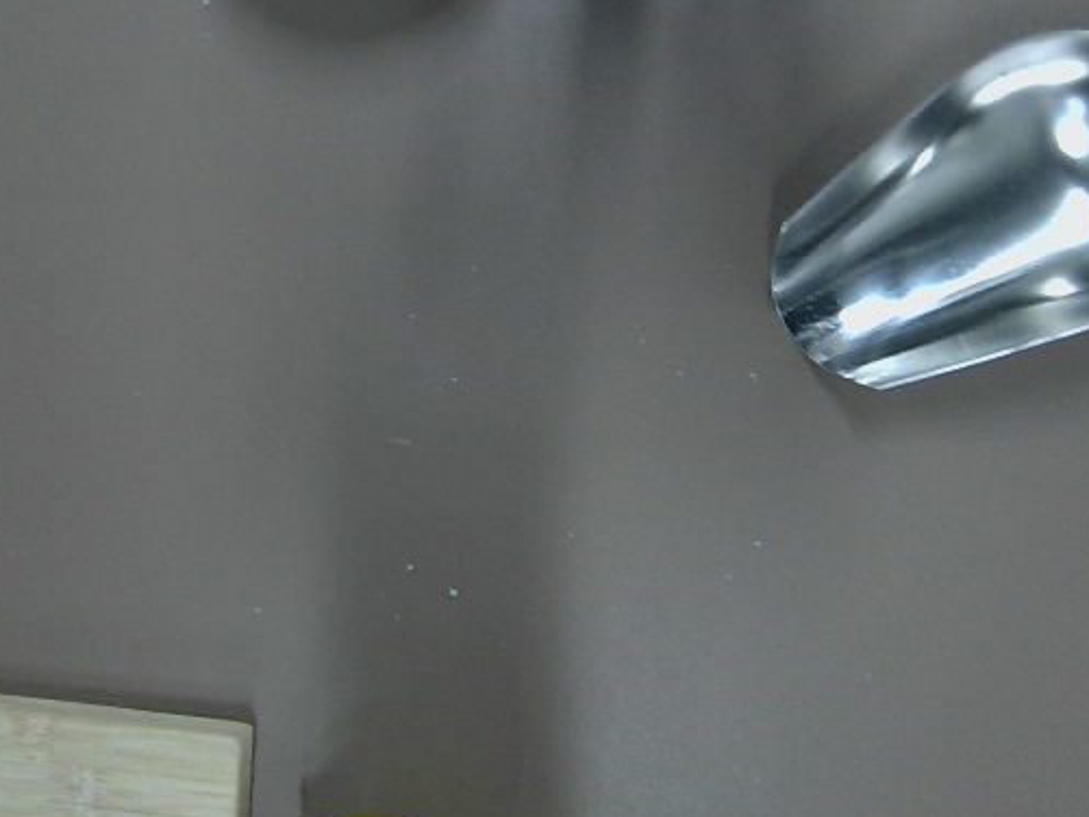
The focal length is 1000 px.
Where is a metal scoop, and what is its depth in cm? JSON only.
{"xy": [996, 229], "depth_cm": 34.7}
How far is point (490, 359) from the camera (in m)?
0.398
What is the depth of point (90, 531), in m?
0.416
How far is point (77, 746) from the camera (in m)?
0.397
